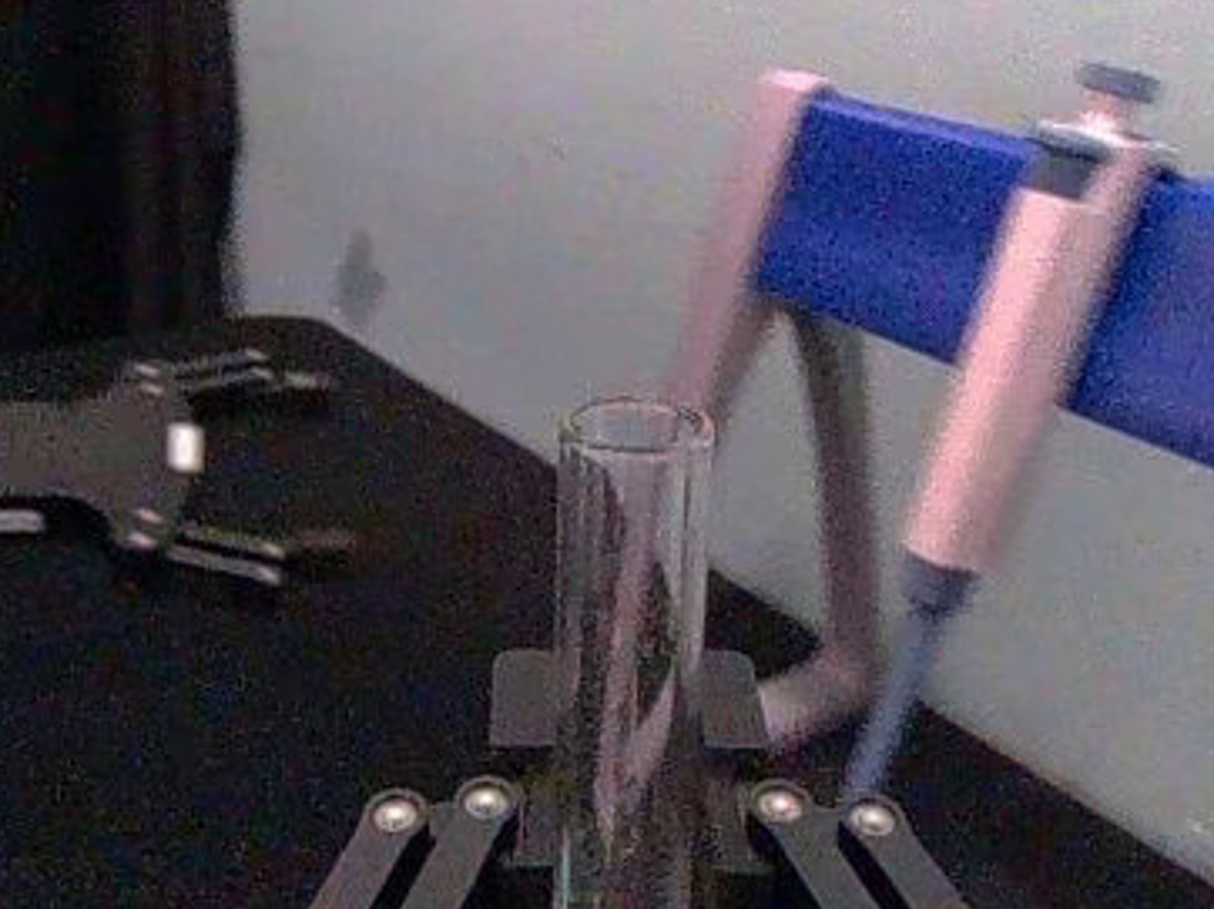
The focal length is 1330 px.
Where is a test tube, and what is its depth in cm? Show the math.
Position in the image: (632, 471)
Endpoints: (557, 676), (698, 680)
Span in the image = √((698 - 557)² + (680 - 676)²) = 141 px
Physical span ≈ 1.5 cm
Depth = focal length × physical span / span in the image = 1330 × 1.5 / 141 = 14.1 cm
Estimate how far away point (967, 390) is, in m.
0.346
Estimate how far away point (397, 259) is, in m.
0.913
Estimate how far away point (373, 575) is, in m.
0.660
